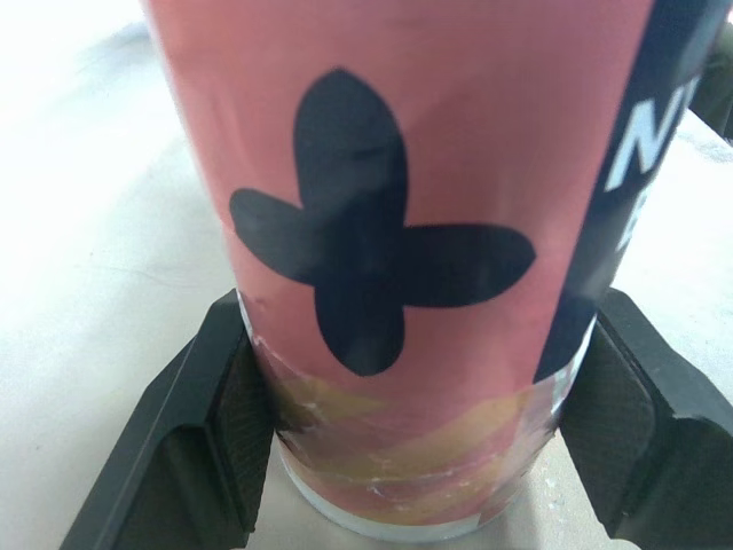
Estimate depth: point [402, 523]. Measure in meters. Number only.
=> 0.076
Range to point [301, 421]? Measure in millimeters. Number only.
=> 67
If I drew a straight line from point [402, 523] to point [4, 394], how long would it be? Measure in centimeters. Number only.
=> 10.5
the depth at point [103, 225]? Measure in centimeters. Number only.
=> 17.3
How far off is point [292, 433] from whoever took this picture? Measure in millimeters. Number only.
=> 73
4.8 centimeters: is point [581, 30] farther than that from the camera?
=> No
